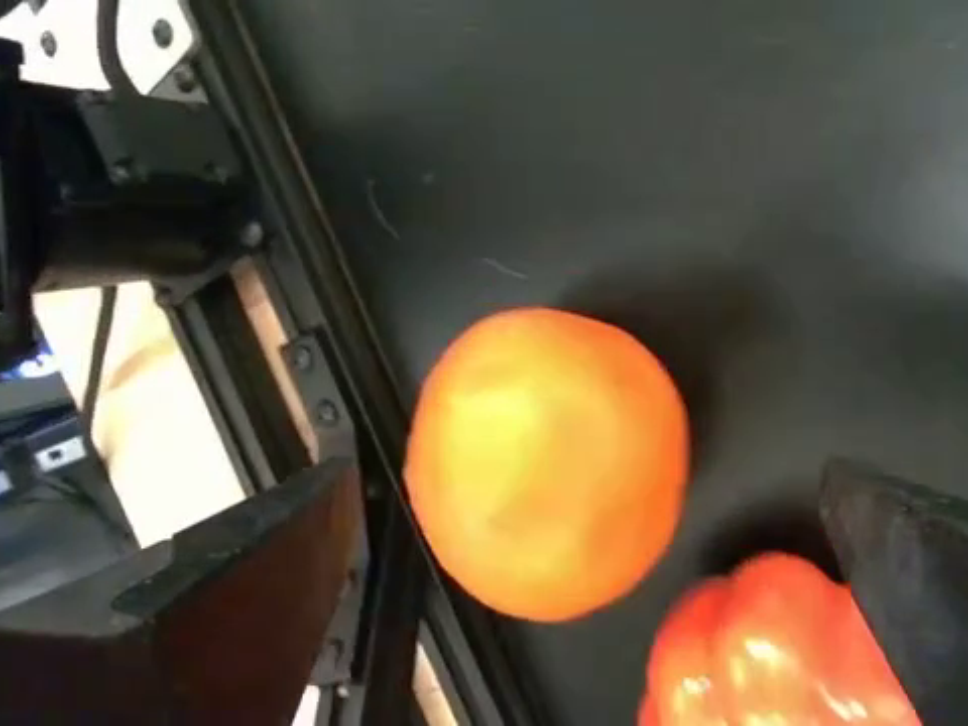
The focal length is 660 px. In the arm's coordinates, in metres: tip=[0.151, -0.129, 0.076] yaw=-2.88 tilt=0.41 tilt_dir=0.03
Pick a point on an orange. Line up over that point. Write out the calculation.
Orange: at (549, 485)
Where the gripper would land: (649, 414)
Offset right in the picture ~ -0.017 m
Offset up in the picture ~ -0.013 m
Picture right, in the arm's axes = (cos(yaw), sin(yaw)) = (cos(-2.88), sin(-2.88)) = (-0.966, -0.259)
Picture up, in the arm's axes = (-sin(yaw), cos(yaw)) = (0.259, -0.966)
Move = offset right * picture right + offset up * picture up = -0.017 * (-0.966, -0.259) + (-0.013) * (0.259, -0.966) = (0.013, 0.017) m
Goal = tip + move = (0.151, -0.129) + (0.013, 0.017) = (0.164, -0.112) m
Distance to move = sqrt(0.013**2 + 0.017**2) = 0.021 m
Lined up already (within 0.02 m)? 0.021 >= 0.02, so no
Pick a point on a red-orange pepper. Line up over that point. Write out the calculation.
Red-orange pepper: at (759, 646)
Where the gripper would land: (649, 414)
Offset right in the picture ~ 0.028 m
Offset up in the picture ~ -0.047 m
Picture right, in the arm's axes = (cos(yaw), sin(yaw)) = (cos(-2.88), sin(-2.88)) = (-0.966, -0.259)
Picture up, in the arm's axes = (-sin(yaw), cos(yaw)) = (0.259, -0.966)
Move = offset right * picture right + offset up * picture up = 0.028 * (-0.966, -0.259) + (-0.047) * (0.259, -0.966) = (-0.039, 0.038) m
Goal = tip + move = (0.151, -0.129) + (-0.039, 0.038) = (0.112, -0.091) m
Distance to move = sqrt((-0.039)**2 + 0.038**2) = 0.054 m
Lined up already (within 0.02 m)? 0.054 >= 0.02, so no
